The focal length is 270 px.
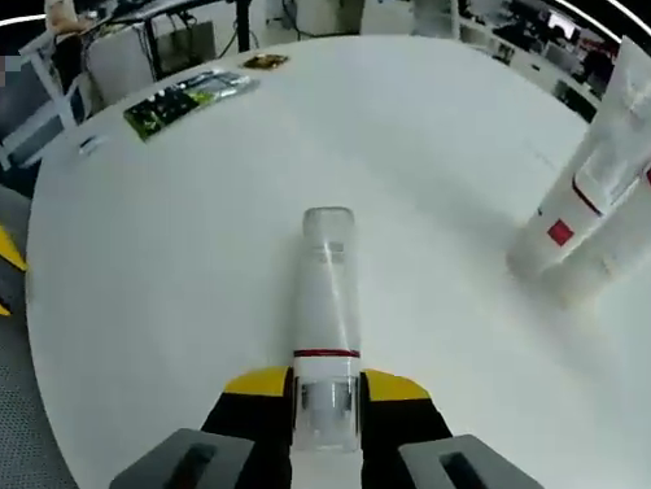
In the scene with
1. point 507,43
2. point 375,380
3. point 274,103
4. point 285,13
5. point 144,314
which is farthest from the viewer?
point 285,13

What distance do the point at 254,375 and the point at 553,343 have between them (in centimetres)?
19.8

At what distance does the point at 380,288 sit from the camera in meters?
0.156

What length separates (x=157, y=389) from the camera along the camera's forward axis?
0.364ft

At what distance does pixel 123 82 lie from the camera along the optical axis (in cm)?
101.9

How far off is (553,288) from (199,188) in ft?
0.952

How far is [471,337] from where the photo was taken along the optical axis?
141 millimetres

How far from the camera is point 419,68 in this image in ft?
1.280

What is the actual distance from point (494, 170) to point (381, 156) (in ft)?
0.413

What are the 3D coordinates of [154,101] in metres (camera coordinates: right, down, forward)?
(-0.218, -0.182, 0.266)

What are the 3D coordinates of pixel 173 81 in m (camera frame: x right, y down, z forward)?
(-0.228, -0.244, 0.309)

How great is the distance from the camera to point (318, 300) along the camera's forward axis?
11.7cm

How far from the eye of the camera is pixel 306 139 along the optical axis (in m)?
0.230

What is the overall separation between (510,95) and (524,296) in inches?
19.21

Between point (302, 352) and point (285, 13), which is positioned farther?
point (285, 13)

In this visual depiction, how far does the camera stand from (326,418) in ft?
0.293

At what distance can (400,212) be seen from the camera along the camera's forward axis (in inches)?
7.49

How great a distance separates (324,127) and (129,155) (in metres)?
0.198

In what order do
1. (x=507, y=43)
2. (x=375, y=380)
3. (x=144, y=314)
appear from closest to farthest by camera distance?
(x=375, y=380) → (x=144, y=314) → (x=507, y=43)

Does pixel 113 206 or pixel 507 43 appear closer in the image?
pixel 113 206

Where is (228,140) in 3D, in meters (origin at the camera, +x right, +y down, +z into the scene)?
(-0.087, -0.093, 0.223)

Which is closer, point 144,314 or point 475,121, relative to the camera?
point 144,314

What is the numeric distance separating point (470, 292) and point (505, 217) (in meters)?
0.092
